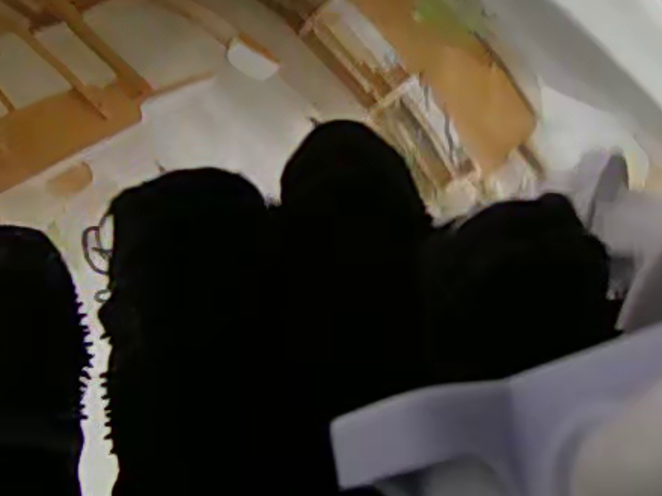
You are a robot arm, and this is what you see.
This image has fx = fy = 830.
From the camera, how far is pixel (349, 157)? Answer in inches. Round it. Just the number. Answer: 4
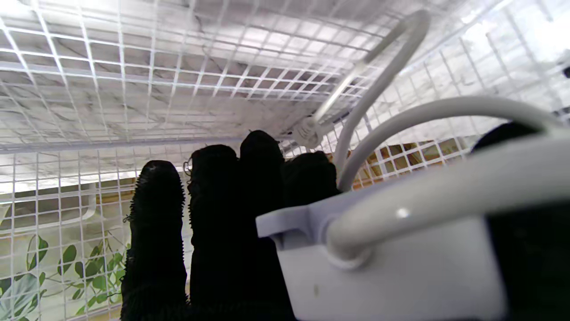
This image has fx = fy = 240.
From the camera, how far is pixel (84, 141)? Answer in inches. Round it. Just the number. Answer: 10
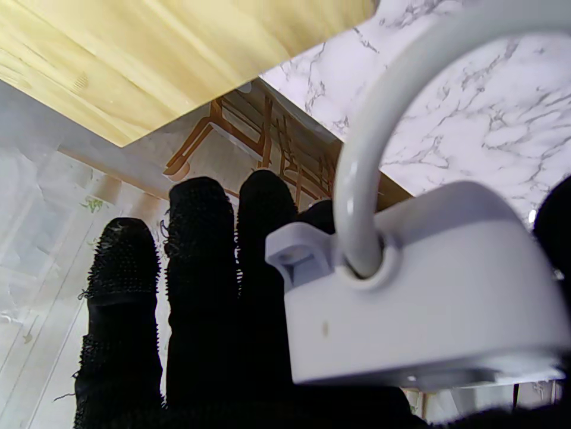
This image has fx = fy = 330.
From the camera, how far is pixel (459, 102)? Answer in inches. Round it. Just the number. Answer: 14
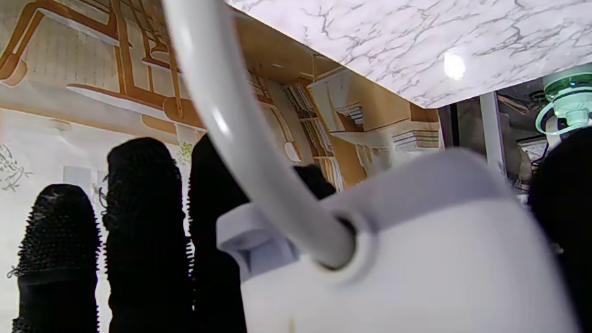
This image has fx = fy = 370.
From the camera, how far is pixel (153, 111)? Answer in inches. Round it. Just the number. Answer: 24
